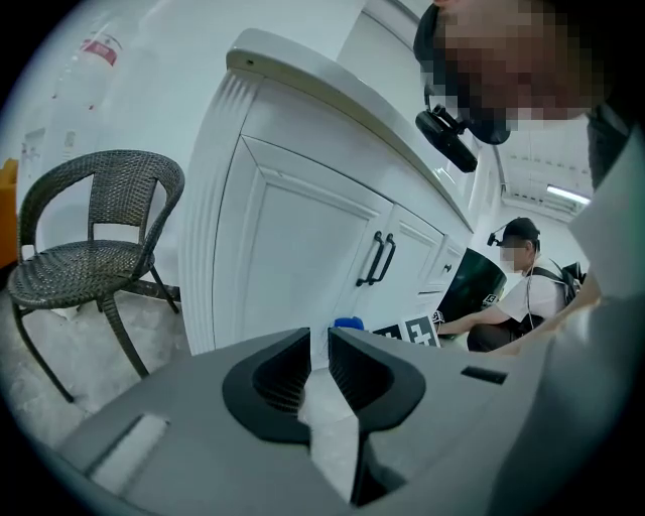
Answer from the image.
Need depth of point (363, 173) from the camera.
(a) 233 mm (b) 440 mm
(a) 233 mm
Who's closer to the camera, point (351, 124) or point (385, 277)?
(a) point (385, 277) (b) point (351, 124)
(b) point (351, 124)
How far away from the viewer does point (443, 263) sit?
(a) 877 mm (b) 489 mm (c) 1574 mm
(b) 489 mm
